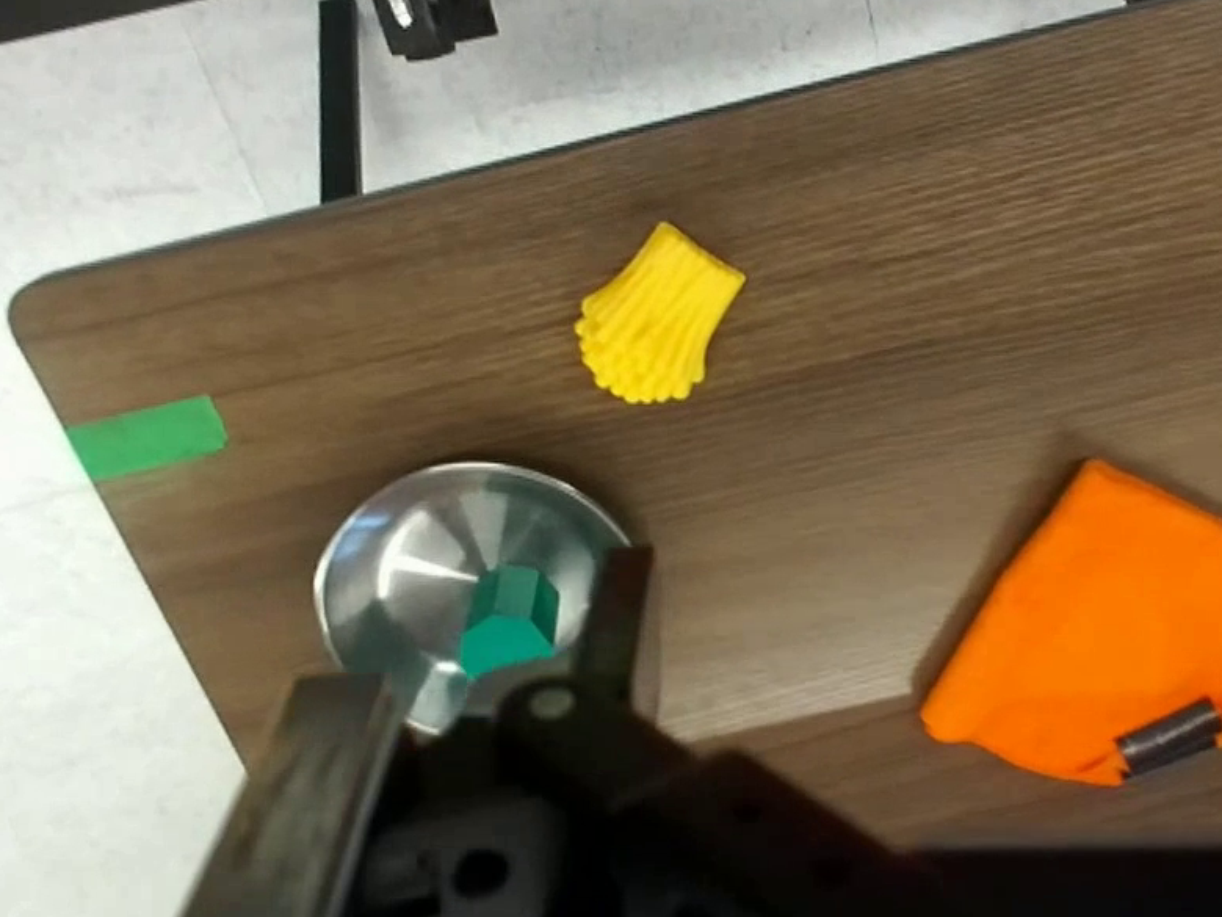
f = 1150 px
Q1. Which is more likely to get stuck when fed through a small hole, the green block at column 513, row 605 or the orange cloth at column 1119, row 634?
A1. the orange cloth

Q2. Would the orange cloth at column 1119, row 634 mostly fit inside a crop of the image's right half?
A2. yes

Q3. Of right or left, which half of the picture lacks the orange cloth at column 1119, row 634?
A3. left

